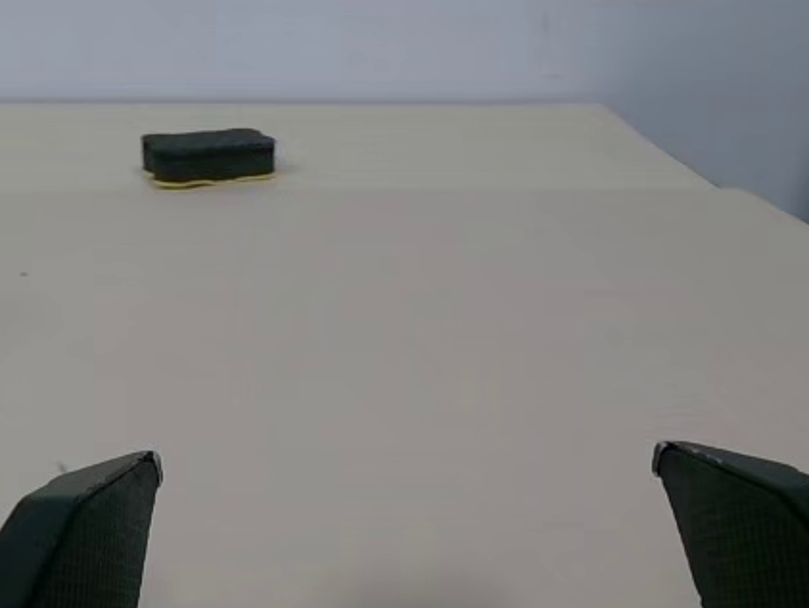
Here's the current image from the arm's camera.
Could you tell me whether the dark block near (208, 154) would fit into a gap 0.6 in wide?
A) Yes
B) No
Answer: B) No
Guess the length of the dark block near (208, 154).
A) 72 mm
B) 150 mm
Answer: A) 72 mm
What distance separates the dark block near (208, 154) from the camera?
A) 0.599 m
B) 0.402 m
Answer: B) 0.402 m
